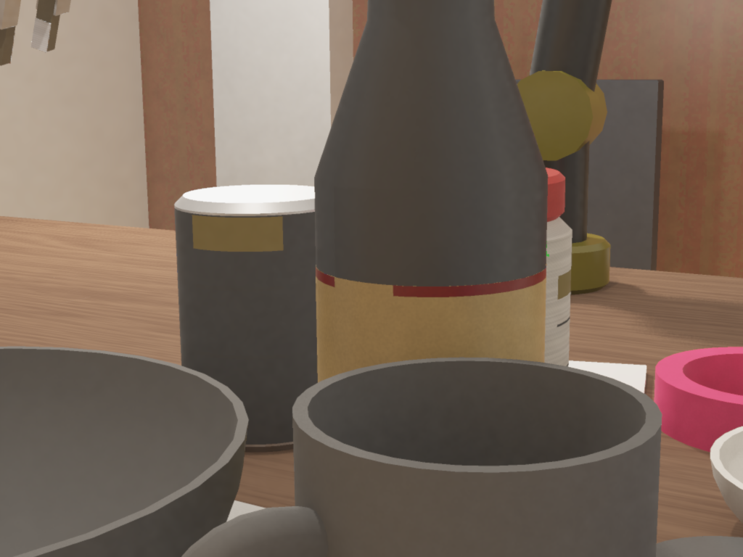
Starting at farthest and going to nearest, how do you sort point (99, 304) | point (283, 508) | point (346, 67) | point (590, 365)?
1. point (346, 67)
2. point (99, 304)
3. point (590, 365)
4. point (283, 508)

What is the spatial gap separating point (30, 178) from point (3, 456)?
3543 mm

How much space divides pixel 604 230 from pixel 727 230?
87.9 cm

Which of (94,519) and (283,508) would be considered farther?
(94,519)

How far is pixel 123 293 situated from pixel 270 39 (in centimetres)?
95.1

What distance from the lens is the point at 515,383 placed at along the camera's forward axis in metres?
0.25

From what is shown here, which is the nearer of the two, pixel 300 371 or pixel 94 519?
pixel 94 519

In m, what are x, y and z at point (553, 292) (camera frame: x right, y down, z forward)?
(0.060, 0.005, 0.370)

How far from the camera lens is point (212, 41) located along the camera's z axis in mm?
1747

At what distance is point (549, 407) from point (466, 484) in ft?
0.22

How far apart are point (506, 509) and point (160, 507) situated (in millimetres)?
99

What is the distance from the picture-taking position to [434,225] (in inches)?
10.25

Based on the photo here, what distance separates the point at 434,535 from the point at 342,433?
57 mm

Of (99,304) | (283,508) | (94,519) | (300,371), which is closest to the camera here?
(283,508)

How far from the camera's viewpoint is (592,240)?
2.689ft

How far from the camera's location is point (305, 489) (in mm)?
211

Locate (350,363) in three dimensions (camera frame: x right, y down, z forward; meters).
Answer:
(-0.005, 0.021, 0.275)

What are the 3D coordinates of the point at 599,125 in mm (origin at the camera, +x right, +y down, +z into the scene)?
(166, -111, 815)

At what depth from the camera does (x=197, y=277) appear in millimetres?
479

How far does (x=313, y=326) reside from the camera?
48.4cm

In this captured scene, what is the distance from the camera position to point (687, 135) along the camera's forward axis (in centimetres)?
360.0

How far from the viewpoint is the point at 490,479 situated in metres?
0.19

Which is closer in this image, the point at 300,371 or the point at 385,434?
the point at 385,434
